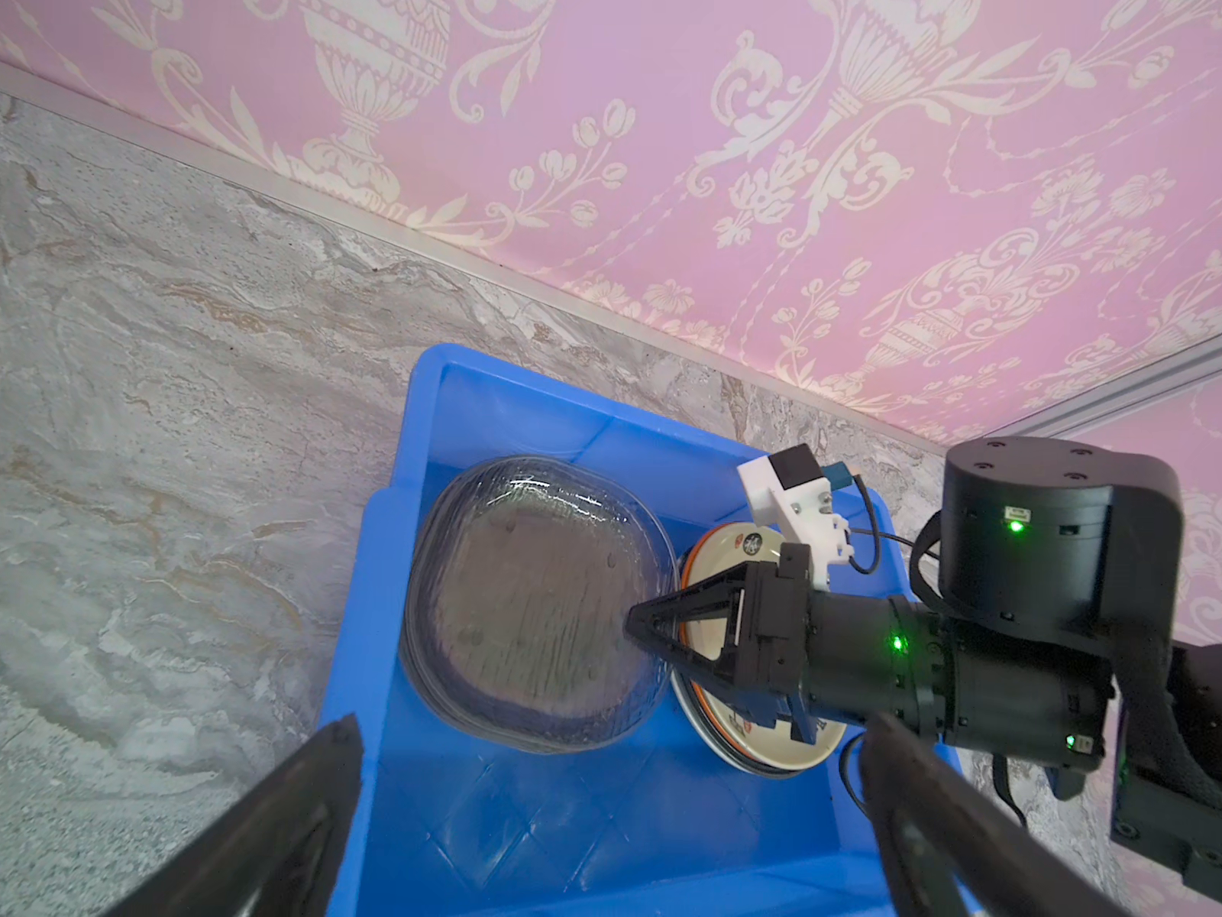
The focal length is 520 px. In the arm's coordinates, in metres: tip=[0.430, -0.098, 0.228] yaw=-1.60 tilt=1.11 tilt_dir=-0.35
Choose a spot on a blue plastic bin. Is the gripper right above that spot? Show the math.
Blue plastic bin: at (634, 826)
Spot straight below the gripper: (379, 769)
Offset right in the image: about 0.146 m
Offset up in the image: about -0.025 m
Image right, in the arm's axes = (cos(yaw), sin(yaw)) = (cos(-1.60), sin(-1.60)) = (-0.029, -1.000)
Image up, in the arm's axes = (-sin(yaw), cos(yaw)) = (1.000, -0.029)
Move = offset right * image right + offset up * image up = 0.146 * (-0.029, -1.000) + (-0.025) * (1.000, -0.029) = (-0.029, -0.145) m
Goal = tip + move = (0.430, -0.098) + (-0.029, -0.145) = (0.401, -0.243) m
Distance to move = sqrt((-0.029)^2 + (-0.145)^2) = 0.148 m
Lined up (within 0.02 m)? 0.148 >= 0.02, so no
